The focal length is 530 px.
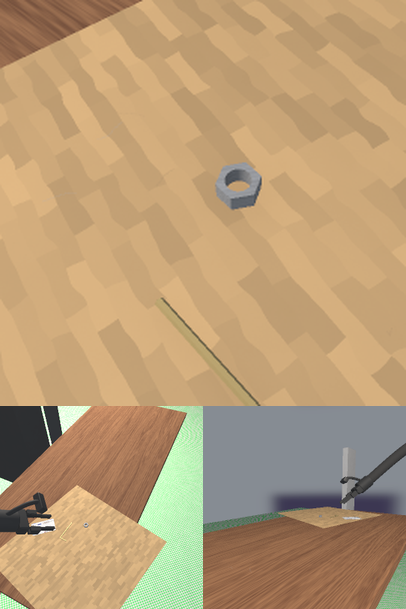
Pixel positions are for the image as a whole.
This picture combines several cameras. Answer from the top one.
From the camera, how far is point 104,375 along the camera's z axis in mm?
182

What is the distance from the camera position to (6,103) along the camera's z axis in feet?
0.844

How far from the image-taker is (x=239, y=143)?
0.232m

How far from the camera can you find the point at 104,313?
0.194 meters

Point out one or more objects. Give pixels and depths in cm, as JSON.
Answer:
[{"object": "nut", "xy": [238, 176], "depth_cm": 21.9}]

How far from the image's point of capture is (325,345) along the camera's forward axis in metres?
0.183

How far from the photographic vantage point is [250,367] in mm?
180
